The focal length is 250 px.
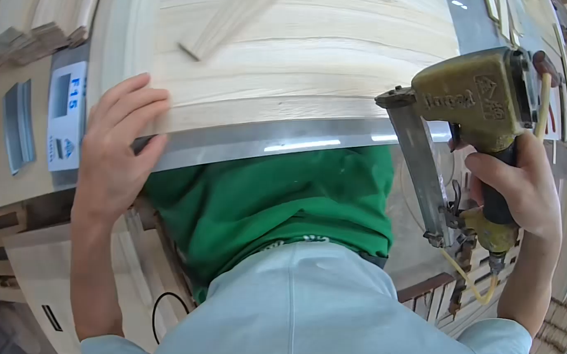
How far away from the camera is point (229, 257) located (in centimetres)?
33.7

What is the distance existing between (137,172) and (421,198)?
305mm

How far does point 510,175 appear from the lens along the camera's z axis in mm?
137

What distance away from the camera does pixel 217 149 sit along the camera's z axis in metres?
0.259

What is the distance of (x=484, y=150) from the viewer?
16.2 cm

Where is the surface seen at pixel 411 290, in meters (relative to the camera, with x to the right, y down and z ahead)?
(0.666, 0.587, 1.102)

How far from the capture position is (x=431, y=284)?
3.573 feet

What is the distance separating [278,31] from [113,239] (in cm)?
45.5

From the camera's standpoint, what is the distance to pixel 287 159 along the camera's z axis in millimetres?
360

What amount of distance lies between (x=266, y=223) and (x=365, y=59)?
0.251 metres

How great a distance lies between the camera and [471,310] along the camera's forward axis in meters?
1.015

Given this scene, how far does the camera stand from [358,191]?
0.390m

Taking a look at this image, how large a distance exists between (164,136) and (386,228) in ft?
1.185

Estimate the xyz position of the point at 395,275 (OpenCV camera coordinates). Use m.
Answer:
(0.570, 0.501, 1.137)

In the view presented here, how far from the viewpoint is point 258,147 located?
0.905 ft

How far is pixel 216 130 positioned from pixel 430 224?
275 mm

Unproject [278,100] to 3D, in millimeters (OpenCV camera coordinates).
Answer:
(-6, -79, 254)

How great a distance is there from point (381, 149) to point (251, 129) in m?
0.230
